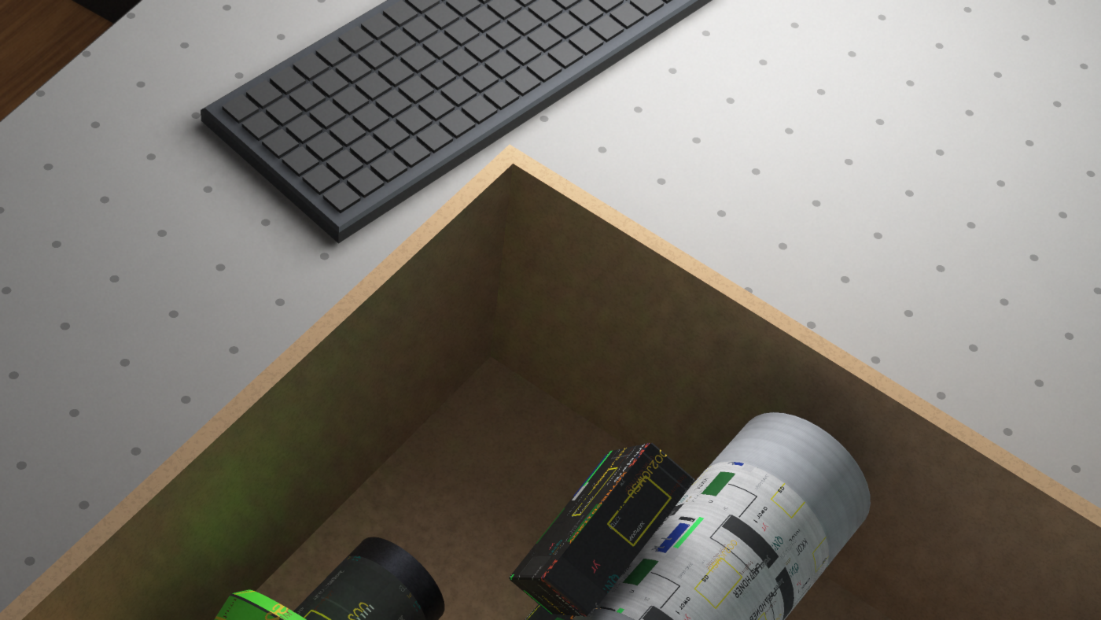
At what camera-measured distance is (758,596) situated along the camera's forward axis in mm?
1032

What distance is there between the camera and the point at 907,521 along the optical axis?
1135 millimetres

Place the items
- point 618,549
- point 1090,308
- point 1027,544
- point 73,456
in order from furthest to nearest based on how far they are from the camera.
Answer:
point 1090,308
point 73,456
point 1027,544
point 618,549

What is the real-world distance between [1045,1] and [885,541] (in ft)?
1.707

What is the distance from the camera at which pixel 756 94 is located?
1441 millimetres

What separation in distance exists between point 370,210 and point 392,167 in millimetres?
34

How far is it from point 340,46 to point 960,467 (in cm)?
52.8

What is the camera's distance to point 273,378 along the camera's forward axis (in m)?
1.055

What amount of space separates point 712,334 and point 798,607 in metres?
0.167

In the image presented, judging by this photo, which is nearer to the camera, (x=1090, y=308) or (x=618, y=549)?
(x=618, y=549)

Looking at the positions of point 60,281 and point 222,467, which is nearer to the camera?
point 222,467

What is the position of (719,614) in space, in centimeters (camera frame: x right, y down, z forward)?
(7.8, 13.9, 101.6)

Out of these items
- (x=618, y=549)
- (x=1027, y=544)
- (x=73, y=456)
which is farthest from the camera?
(x=73, y=456)

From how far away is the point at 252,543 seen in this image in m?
1.135

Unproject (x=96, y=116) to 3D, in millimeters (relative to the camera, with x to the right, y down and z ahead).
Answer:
(-282, -121, 1377)

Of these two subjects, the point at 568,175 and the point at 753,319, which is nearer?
the point at 753,319

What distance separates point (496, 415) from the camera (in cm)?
125.9

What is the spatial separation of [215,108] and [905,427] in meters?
0.508

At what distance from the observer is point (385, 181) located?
134.6 cm

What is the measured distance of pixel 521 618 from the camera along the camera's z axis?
1.179 meters

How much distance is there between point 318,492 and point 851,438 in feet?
0.925

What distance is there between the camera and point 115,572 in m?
1.017

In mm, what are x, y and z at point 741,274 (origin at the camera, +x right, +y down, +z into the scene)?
(116, -21, 1344)
